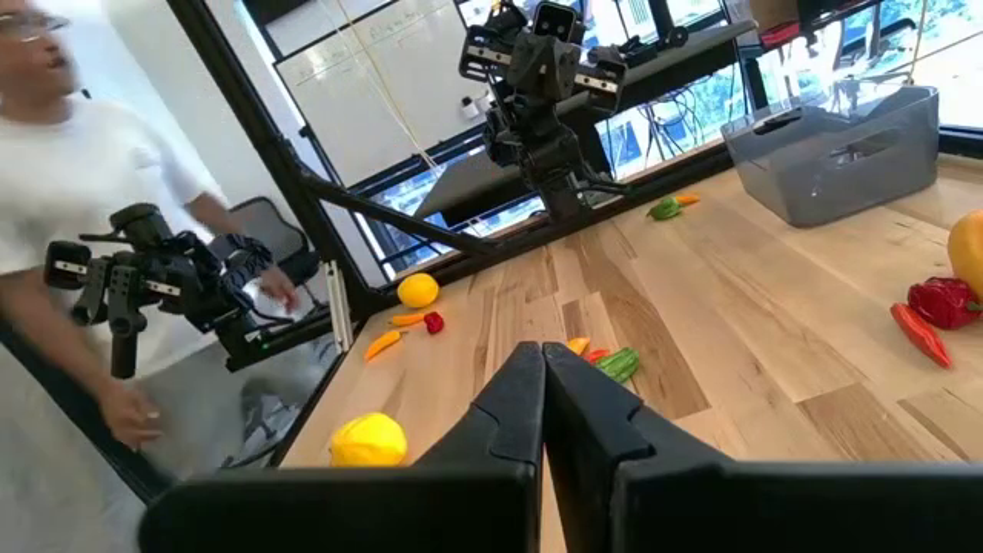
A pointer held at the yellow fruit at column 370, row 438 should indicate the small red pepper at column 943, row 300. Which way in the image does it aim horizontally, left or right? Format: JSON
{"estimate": "right"}

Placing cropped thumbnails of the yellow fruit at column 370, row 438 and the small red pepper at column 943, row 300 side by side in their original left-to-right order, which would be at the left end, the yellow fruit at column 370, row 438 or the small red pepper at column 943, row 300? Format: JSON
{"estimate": "the yellow fruit"}

